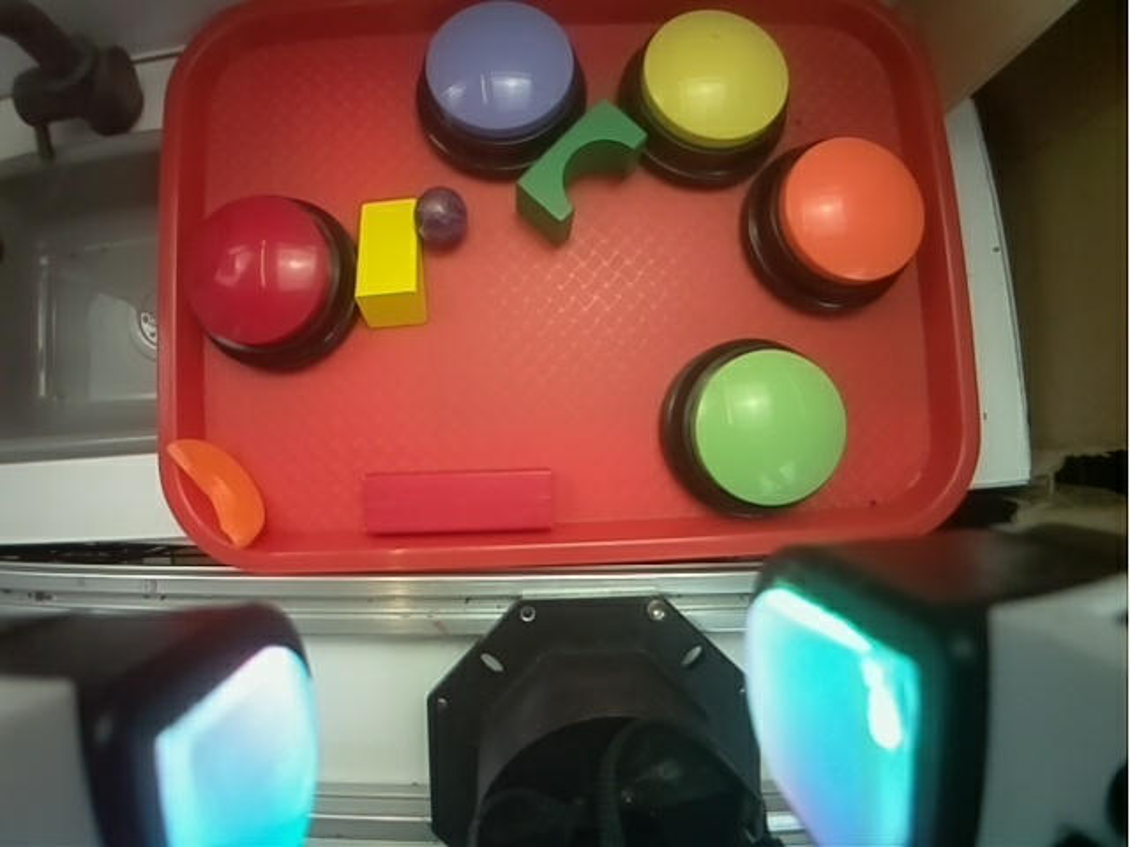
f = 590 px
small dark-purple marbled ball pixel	(x=440, y=216)
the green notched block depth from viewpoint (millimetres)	282
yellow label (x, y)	no yellow label visible
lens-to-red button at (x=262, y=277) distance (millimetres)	268
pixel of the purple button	(x=500, y=78)
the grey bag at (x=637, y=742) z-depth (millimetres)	grey bag not visible
